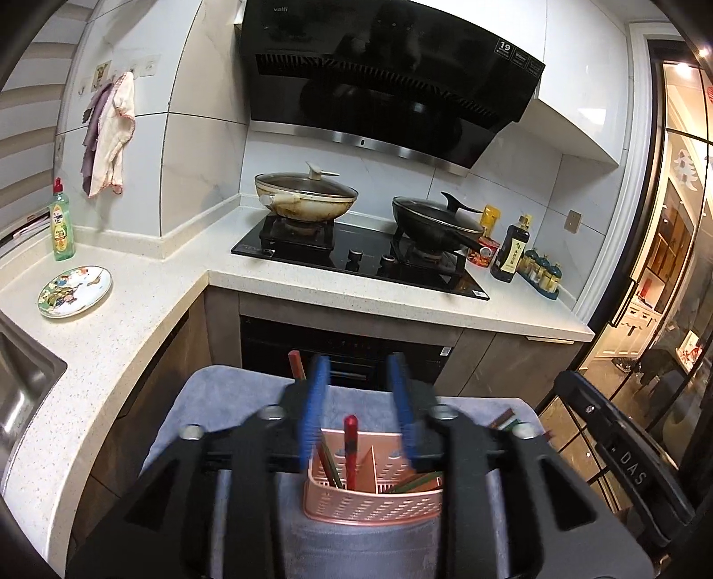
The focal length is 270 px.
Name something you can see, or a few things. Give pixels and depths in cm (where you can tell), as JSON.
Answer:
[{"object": "patterned plate", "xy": [75, 291]}, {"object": "grey-blue towel", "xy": [249, 401], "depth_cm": 38.5}, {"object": "cream wok", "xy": [305, 202], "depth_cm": 67.8}, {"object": "black wok", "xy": [434, 220], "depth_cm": 74.2}, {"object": "green soap bottle", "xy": [62, 222]}, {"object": "pink basket", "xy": [372, 501], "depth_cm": 19.3}]

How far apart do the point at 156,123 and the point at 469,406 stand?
0.889 meters

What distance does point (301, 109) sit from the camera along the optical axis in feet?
2.665

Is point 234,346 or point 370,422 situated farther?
point 234,346

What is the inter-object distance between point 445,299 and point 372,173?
619mm

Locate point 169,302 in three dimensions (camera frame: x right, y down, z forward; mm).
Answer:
(-355, 26, 431)

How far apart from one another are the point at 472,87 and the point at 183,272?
3.013ft

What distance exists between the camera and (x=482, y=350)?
0.752 metres

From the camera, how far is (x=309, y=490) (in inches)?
7.96

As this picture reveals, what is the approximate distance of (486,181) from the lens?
1.064m

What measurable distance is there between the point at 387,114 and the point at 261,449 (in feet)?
3.307

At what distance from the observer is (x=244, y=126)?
0.859 meters

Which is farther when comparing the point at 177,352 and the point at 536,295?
the point at 536,295

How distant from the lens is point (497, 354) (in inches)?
30.13

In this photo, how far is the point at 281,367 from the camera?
74.6 cm

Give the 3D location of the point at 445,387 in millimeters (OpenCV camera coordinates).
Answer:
(290, 322, 823)

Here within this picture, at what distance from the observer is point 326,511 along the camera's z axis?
0.224m

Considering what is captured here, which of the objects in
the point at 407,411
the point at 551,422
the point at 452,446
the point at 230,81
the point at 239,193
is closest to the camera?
the point at 452,446
